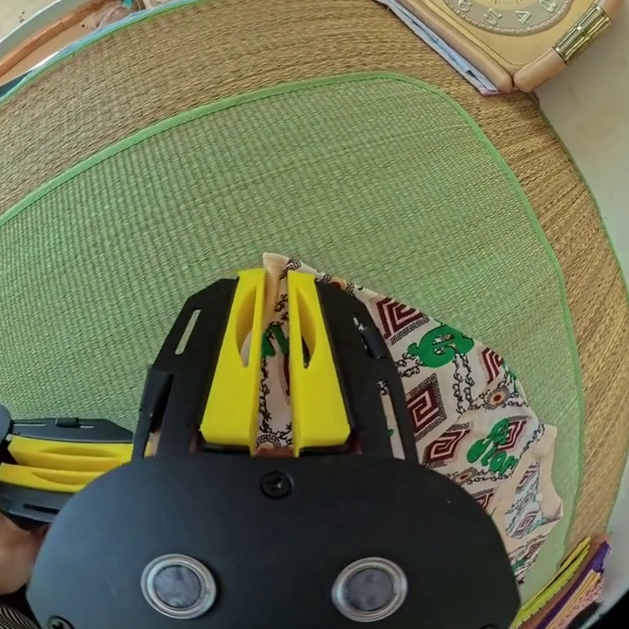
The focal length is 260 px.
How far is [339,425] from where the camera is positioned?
0.068 metres

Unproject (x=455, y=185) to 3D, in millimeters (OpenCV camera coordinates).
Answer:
(129, -108, 200)

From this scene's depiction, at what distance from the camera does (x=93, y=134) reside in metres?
0.150

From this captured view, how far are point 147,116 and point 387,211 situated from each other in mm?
224

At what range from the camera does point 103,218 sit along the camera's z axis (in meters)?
0.149

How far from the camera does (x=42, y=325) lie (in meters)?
0.134

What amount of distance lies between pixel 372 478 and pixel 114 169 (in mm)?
251

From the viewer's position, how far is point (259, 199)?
170 mm

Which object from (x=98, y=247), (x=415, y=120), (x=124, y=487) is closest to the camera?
(x=124, y=487)

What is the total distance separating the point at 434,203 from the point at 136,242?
0.758 feet

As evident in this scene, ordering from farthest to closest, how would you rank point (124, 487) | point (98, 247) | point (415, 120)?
point (415, 120) > point (98, 247) > point (124, 487)

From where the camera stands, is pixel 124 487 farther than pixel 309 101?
No

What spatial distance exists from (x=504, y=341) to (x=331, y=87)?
0.893ft

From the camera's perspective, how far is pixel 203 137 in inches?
6.55

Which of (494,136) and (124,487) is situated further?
(494,136)

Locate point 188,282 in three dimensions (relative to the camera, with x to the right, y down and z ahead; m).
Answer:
(-0.081, -0.020, 0.157)

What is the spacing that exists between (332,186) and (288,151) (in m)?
0.045

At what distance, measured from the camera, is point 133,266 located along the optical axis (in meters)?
0.151

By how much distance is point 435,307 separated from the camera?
185 mm

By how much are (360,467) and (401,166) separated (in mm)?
216

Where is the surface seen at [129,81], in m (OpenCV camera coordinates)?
(-0.182, -0.234, 0.155)

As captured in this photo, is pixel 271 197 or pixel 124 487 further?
pixel 271 197

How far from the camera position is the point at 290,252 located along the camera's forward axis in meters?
0.170
